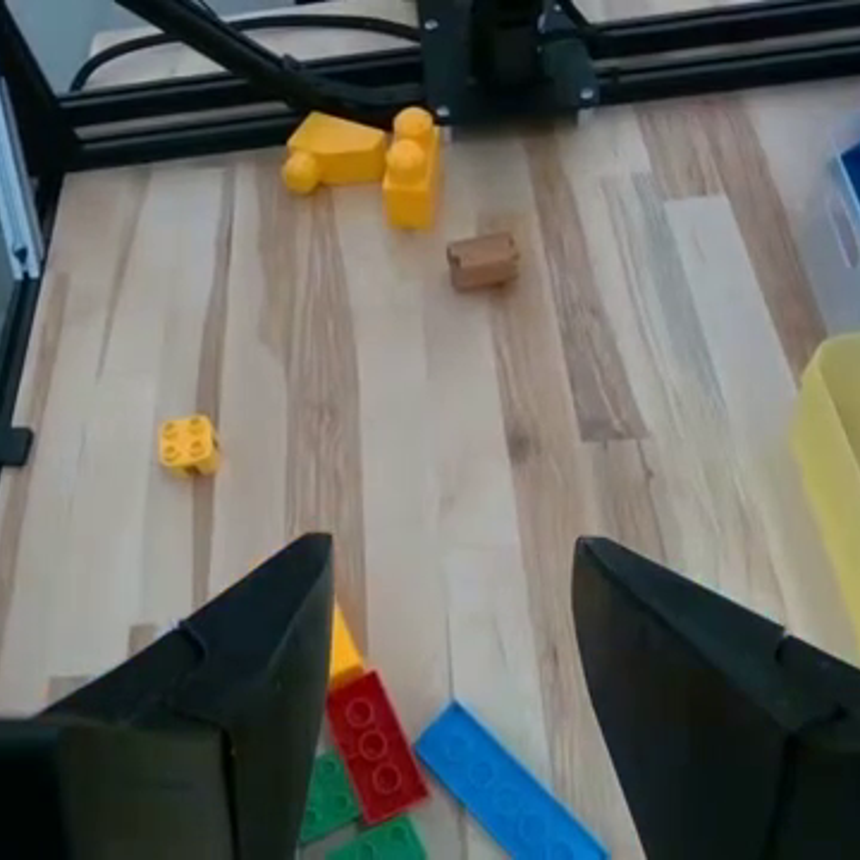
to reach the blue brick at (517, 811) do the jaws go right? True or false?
True
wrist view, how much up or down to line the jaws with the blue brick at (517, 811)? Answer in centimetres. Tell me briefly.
Estimate: 23.4 cm down.
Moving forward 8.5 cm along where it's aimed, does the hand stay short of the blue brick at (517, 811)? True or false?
True
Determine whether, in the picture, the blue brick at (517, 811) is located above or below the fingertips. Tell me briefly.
The blue brick at (517, 811) appears below the fingertips in the picture.
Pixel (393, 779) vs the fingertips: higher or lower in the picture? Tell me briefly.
In the picture, pixel (393, 779) appears lower than the fingertips.
